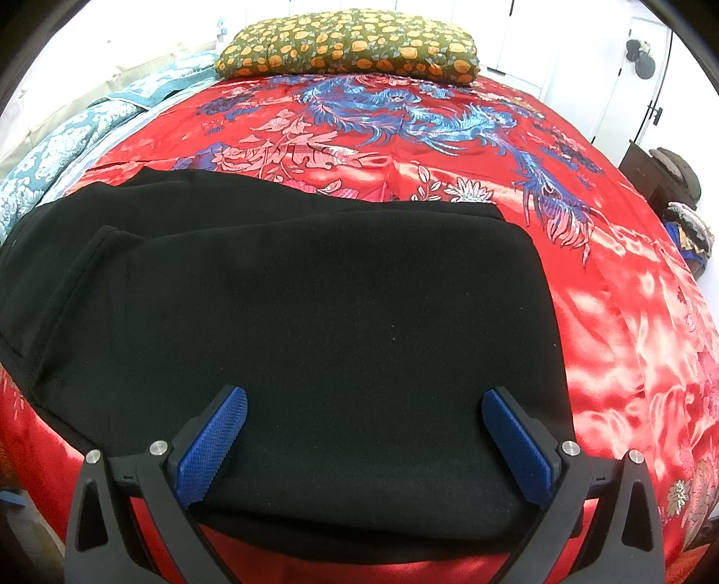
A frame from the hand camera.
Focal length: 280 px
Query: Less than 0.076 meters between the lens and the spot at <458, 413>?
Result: nope
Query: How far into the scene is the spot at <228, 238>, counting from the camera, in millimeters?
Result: 135 millimeters
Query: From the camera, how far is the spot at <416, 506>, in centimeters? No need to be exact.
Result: 7 centimeters
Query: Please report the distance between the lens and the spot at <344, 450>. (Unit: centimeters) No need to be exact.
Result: 9 centimeters
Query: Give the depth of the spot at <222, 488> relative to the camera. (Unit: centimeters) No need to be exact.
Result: 7 centimeters
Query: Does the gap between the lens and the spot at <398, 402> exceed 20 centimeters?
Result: nope
